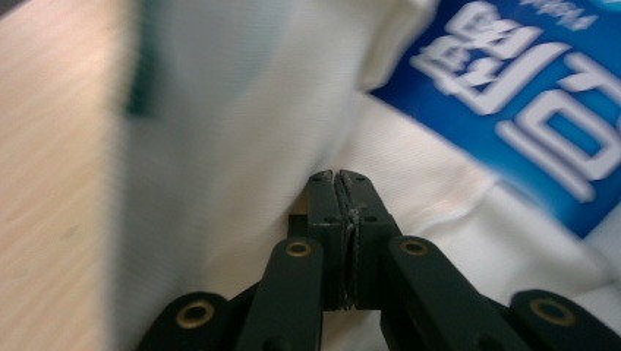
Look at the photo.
Estimate how far from the lens the blue packet at pixel <527, 110> is. Report lengths in m. Round it. Write "NOT_FOUND" for anything that's not in the picture. Answer: Roughly 0.11 metres
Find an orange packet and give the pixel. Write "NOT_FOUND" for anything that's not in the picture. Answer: NOT_FOUND
The spot at pixel <517, 57> is how far from the camera? Report lengths in m. Round it. Answer: Roughly 0.12 metres
Would the spot at pixel <334, 285> be more than 0.045 metres from the camera in this shot? Answer: Yes
